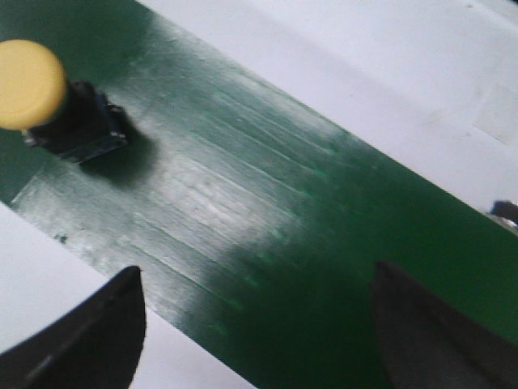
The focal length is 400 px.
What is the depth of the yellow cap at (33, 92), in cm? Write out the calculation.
Actual span ~ 3.1 cm
Edge pixels: (33, 42), (33, 126)
Apparent span = 126 - 42 = 84 px
Distance from the camera = focal length * actual span / apparent span = 400 * 3.1 / 84 = 14.8 cm
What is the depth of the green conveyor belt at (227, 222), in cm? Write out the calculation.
Actual span ~ 14.3 cm
Edge pixels: (167, 320), (301, 104)
Apparent span = sqrt((301 - 167)**2 + (320 - 104)**2) = 254 px
Distance from the camera = focal length * actual span / apparent span = 400 * 14.3 / 254 = 22.5 cm
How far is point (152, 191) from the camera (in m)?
0.23
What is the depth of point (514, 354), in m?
0.07
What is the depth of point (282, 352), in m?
0.21
